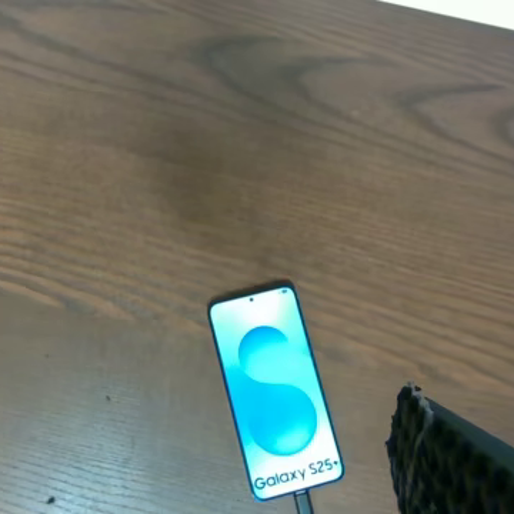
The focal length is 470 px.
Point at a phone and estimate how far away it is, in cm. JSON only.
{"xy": [279, 407], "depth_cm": 36.6}
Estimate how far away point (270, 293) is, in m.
0.383
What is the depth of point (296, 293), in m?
0.392
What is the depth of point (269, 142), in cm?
41.6
